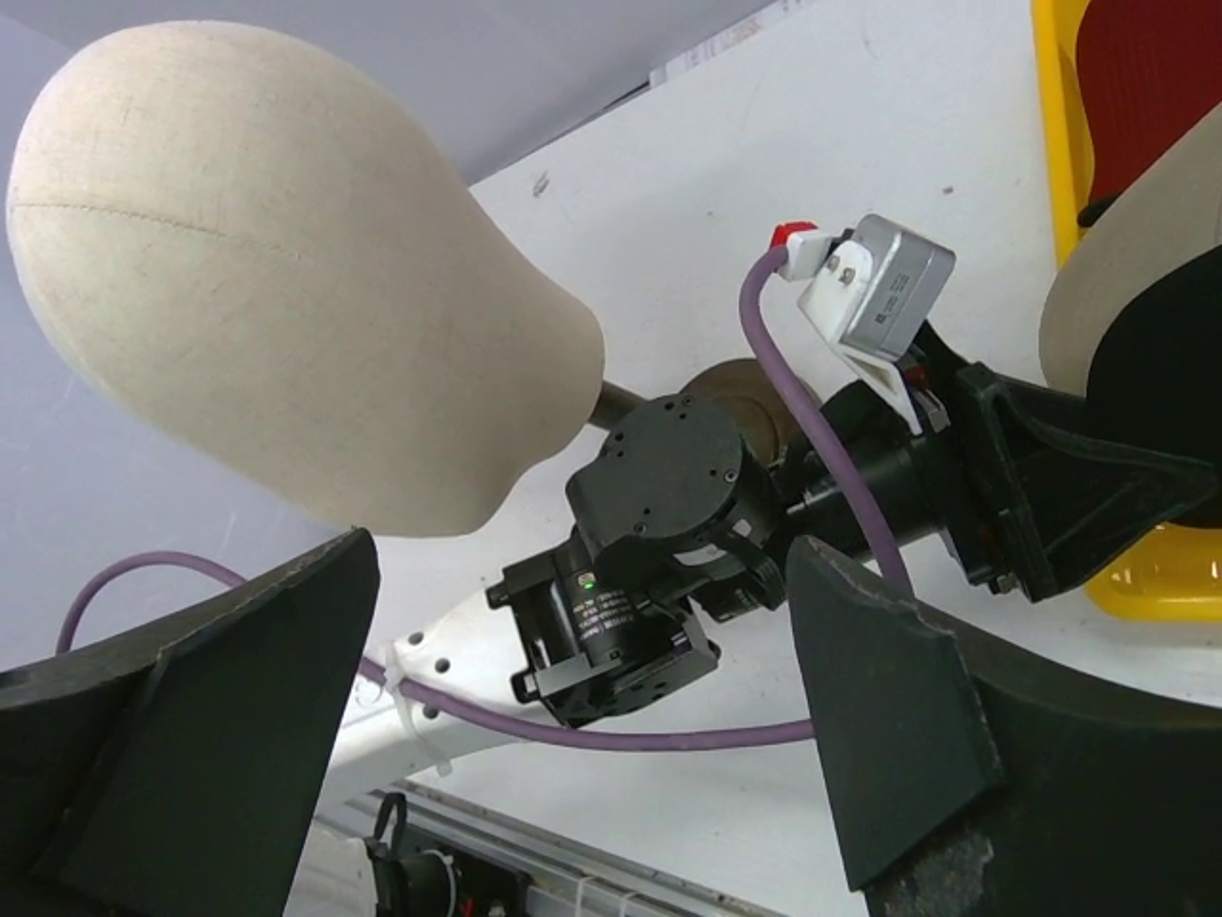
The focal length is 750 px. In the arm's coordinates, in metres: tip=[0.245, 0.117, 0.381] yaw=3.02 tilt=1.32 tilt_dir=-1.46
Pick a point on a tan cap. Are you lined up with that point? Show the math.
Tan cap: pixel (1100, 304)
Going straight down, the gripper lands at: (1062, 670)
Offset right in the picture ≈ 0.066 m
Offset up in the picture ≈ 0.151 m
Picture right, in the arm's axes = (cos(yaw), sin(yaw)) = (cos(3.02), sin(3.02)) = (-0.993, 0.121)
Picture up, in the arm's axes = (-sin(yaw), cos(yaw)) = (-0.121, -0.993)
Move = offset right × picture right + offset up × picture up = 0.066 × (-0.993, 0.121) + 0.151 × (-0.121, -0.993) = (-0.084, -0.142) m
Target = tip + move = (0.245, 0.117) + (-0.084, -0.142) = (0.161, -0.025) m
Distance to move = √((-0.084)² + (-0.142)²) = 0.165 m
Lined up (within 0.02 m)? 0.165 ≥ 0.02, so no
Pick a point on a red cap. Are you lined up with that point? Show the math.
Red cap: pixel (1144, 98)
Going straight down, the gripper lands at: (1062, 670)
Offset right in the picture ≈ 0.102 m
Offset up in the picture ≈ 0.292 m
Picture right, in the arm's axes = (cos(yaw), sin(yaw)) = (cos(3.02), sin(3.02)) = (-0.993, 0.121)
Picture up, in the arm's axes = (-sin(yaw), cos(yaw)) = (-0.121, -0.993)
Move = offset right × picture right + offset up × picture up = 0.102 × (-0.993, 0.121) + 0.292 × (-0.121, -0.993) = (-0.137, -0.278) m
Target = tip + move = (0.245, 0.117) + (-0.137, -0.278) = (0.108, -0.161) m
Distance to move = √((-0.137)² + (-0.278)²) = 0.310 m
Lined up (within 0.02 m)? 0.310 ≥ 0.02, so no
